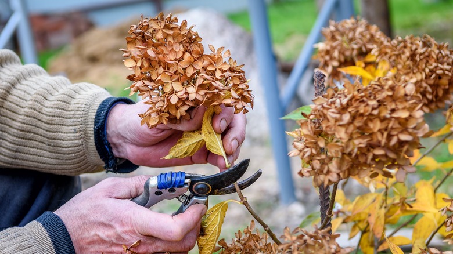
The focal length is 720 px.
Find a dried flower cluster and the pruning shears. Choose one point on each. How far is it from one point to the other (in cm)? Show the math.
Dried flower cluster: pixel (360, 132), depth ≈ 57.7 cm
Pruning shears: pixel (193, 185), depth ≈ 69.4 cm
Offset in the image plane ≈ 14.9 cm
Depth offset = 69.4 − 57.7 = 11.7 cm
Distance = √(offset in the image plane² + depth offset²) = √(14.9² + 11.7²) = 18.9 cm
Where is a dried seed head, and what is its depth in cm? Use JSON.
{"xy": [180, 72], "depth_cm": 64.4}
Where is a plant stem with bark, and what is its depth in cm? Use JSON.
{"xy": [322, 188], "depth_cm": 65.2}
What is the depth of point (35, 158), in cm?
85.0
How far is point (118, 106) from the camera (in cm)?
86.0
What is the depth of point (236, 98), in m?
0.655
